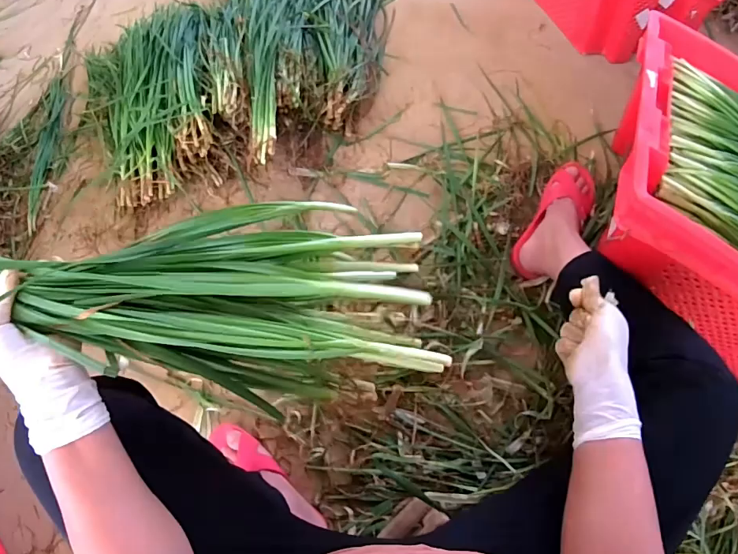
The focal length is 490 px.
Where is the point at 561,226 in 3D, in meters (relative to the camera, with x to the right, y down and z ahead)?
(0.297, -0.083, 0.705)

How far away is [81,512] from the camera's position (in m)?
0.270

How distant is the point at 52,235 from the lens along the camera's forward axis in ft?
2.724

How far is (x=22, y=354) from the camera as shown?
0.276m

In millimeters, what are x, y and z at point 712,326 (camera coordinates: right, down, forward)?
(533, 56, 606)

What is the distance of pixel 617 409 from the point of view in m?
0.382

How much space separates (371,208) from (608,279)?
402 millimetres

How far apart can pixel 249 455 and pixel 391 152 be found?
22.43 inches

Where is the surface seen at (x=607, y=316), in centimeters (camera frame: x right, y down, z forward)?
(23.3, 3.2, 43.0)

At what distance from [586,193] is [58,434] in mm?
825

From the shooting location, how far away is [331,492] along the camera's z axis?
653 millimetres

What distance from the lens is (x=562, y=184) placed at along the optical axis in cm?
75.7

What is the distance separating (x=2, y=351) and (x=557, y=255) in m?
0.676

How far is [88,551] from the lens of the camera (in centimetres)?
26.6

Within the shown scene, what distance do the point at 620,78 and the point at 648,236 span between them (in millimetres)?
677

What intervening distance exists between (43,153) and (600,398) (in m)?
1.122

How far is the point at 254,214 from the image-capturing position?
399 millimetres

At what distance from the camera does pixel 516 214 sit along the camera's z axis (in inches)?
31.44
